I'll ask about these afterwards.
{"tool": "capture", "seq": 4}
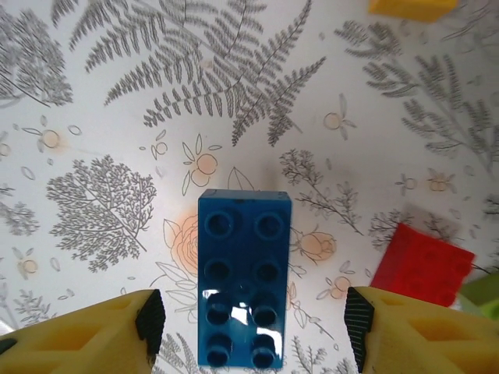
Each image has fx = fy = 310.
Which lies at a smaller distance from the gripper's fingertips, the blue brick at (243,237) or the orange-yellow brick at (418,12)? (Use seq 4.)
blue brick
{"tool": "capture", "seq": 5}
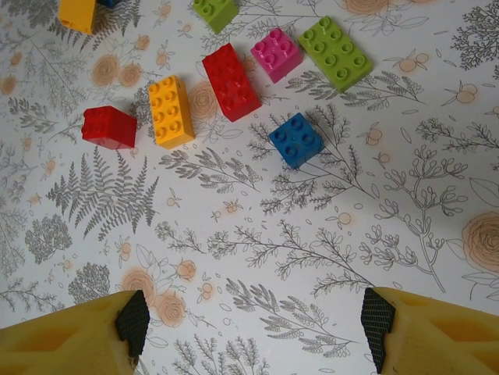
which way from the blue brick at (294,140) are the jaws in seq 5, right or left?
left
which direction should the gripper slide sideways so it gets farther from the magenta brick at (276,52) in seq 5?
left
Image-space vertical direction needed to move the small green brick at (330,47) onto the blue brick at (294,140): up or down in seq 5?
down
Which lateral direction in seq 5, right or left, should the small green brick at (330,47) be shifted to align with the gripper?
left
